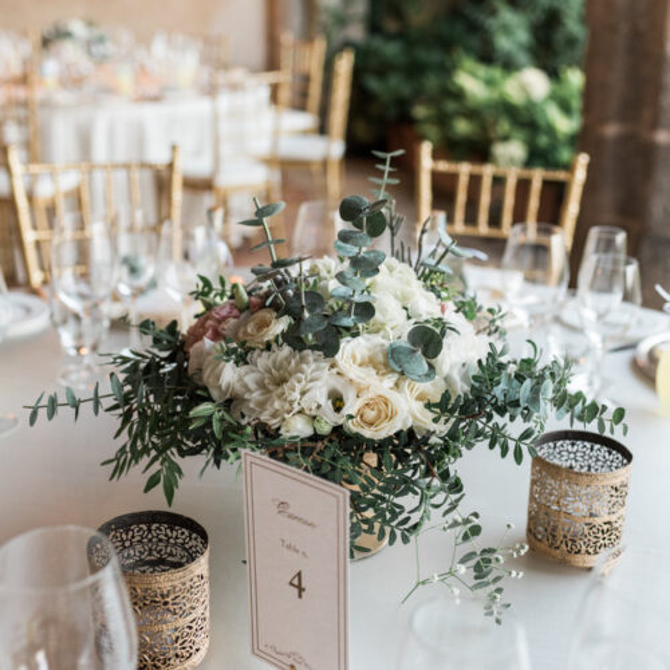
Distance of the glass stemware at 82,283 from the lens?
Approx. 1.81 m
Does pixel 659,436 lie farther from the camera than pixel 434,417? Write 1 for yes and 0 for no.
1
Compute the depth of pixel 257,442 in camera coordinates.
Approx. 1.36 m
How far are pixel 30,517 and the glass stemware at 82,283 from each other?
Approx. 0.40 m
